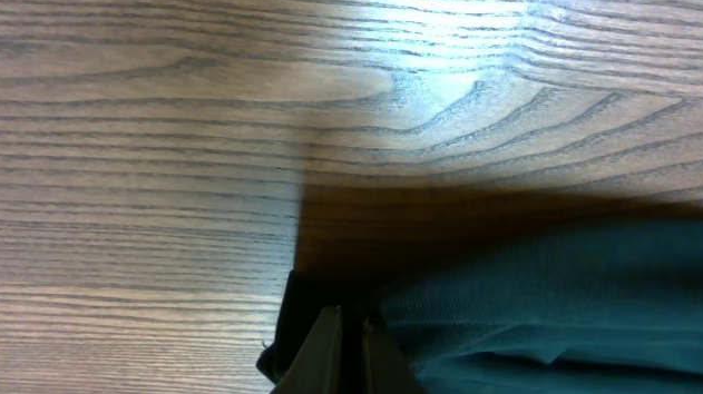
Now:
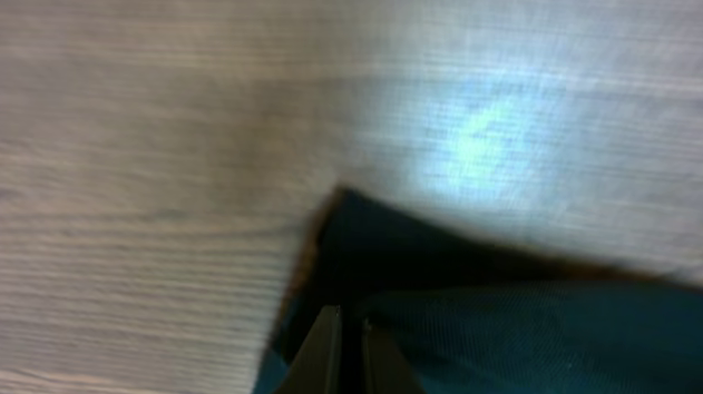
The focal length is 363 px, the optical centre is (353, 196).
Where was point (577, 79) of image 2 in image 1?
out of view
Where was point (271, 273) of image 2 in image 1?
[172, 129]
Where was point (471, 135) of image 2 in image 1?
out of view
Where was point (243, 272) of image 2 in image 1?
[133, 129]
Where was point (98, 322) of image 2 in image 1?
out of view
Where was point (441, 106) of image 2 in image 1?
out of view
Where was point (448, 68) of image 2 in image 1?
out of view
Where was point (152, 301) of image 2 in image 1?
[15, 177]
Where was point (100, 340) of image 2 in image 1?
out of view
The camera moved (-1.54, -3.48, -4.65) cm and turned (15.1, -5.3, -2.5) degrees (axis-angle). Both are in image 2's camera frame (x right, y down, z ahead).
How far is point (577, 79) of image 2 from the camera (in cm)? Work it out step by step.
In image 1: out of view, so can't triangulate
Depth ≈ 18.5 cm
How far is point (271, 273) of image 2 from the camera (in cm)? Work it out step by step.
In image 1: (172, 129)
Lens distortion: small
Corrected for the turn = (172, 129) rotated by (-15.1, 5.3, 2.5) degrees = (216, 220)
Parallax in x = 216 - 271 = -55 px
Pixels from centre = 216 - 353 = -137 px
Depth = (focal length * move right - pixels from centre * move ahead) / parallax = (363 * (-1.54) - (-137) * (-4.65)) / (-55) = (-559.02 - 637.05) / (-55) = -1196.07 / (-55) = 21.7 cm
